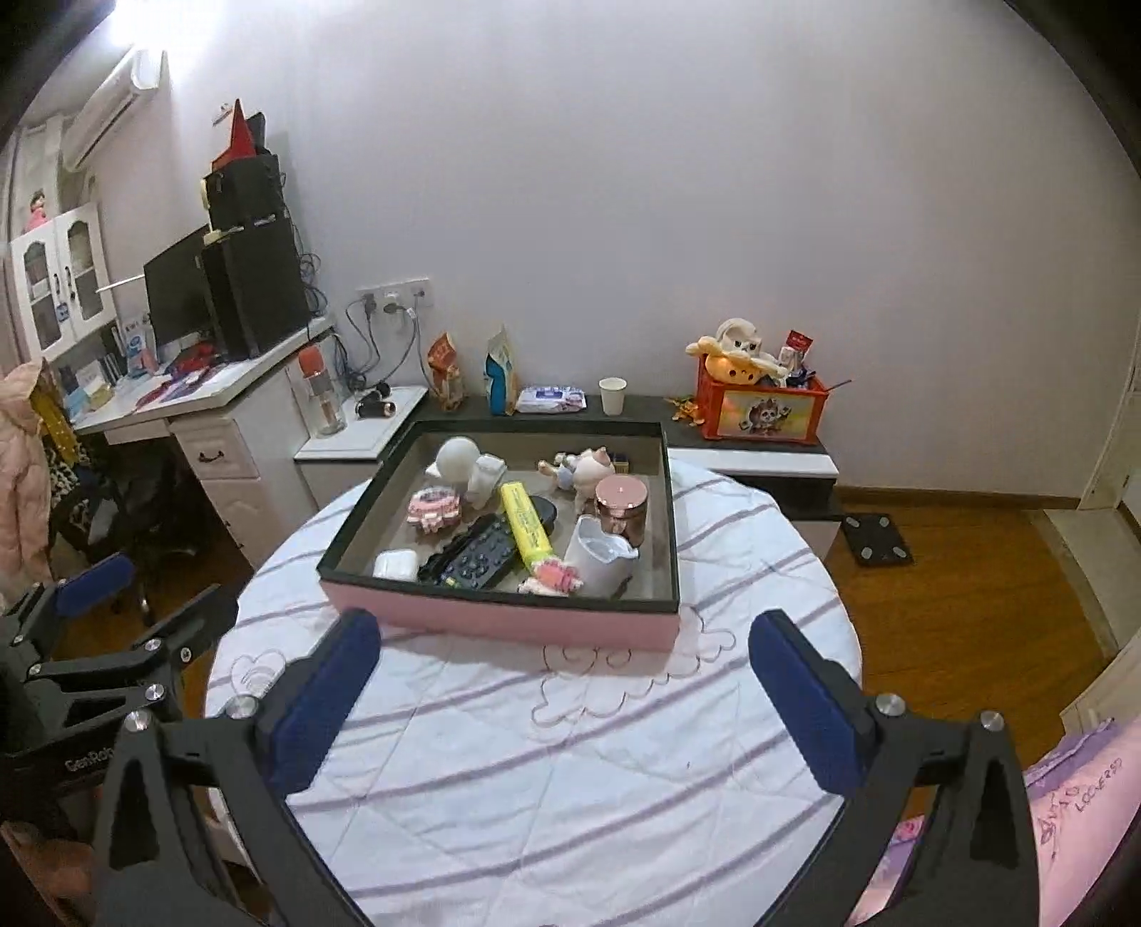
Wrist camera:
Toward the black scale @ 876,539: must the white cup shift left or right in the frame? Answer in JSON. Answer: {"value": "right"}
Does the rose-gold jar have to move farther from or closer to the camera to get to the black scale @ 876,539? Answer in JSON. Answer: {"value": "farther"}
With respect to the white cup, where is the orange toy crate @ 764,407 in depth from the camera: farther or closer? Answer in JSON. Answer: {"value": "farther"}
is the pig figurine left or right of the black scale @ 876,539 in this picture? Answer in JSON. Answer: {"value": "left"}
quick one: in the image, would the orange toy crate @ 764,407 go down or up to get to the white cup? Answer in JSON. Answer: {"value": "down"}
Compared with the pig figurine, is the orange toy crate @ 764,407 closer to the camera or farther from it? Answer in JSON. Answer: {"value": "farther"}
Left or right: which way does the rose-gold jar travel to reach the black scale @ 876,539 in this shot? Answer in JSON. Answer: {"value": "right"}
